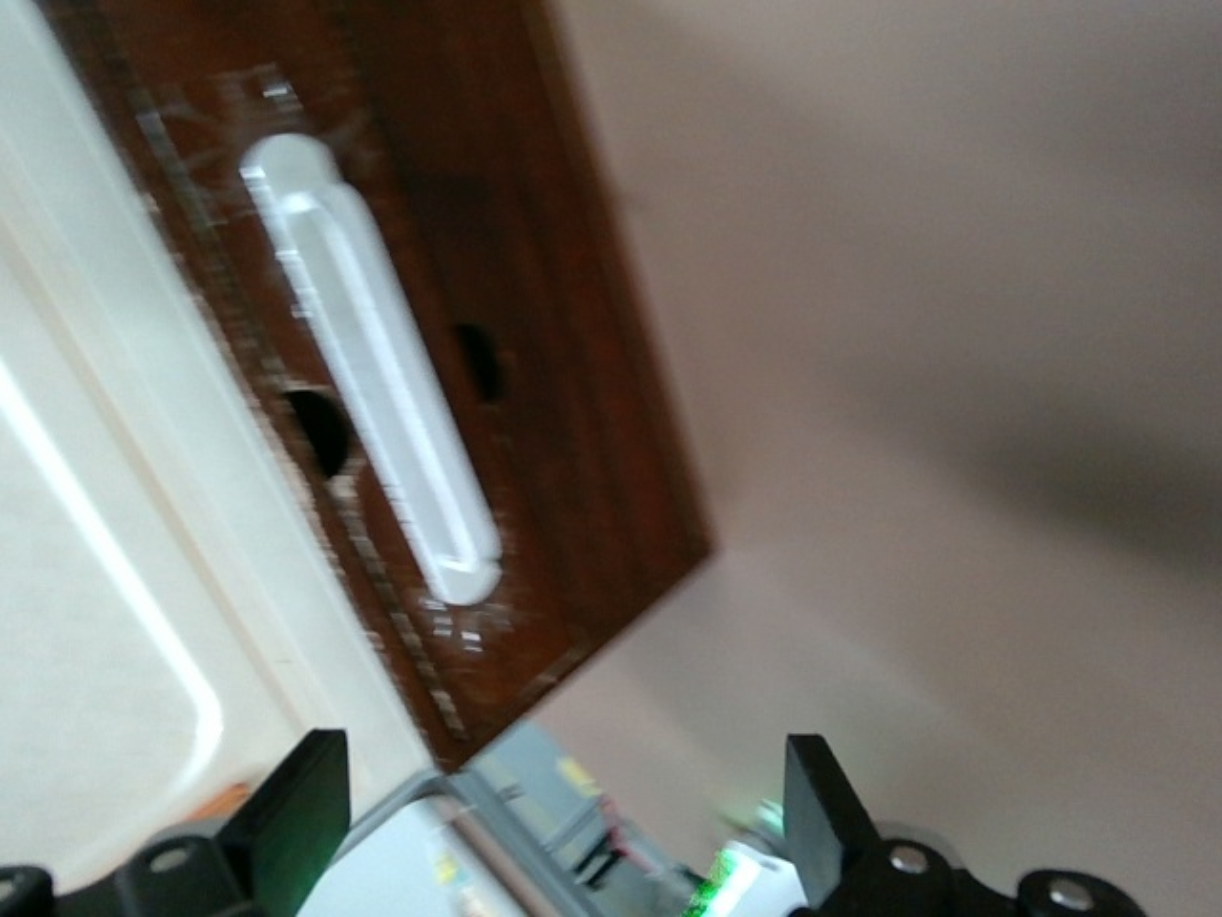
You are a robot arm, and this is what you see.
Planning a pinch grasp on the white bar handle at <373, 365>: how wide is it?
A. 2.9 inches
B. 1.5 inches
B.
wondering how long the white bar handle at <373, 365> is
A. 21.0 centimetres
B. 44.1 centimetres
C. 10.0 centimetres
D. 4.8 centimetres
A.
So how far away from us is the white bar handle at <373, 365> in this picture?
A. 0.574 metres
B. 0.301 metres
B.
